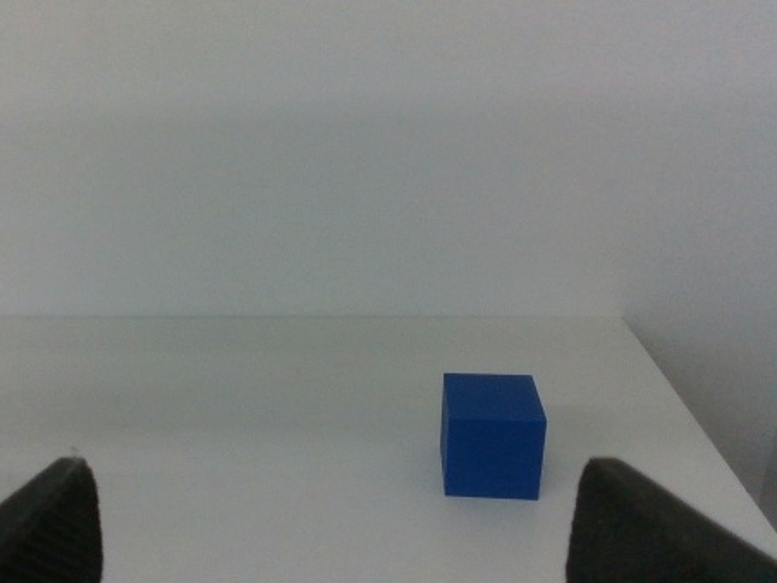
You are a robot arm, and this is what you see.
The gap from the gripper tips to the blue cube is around thirty-one centimetres.
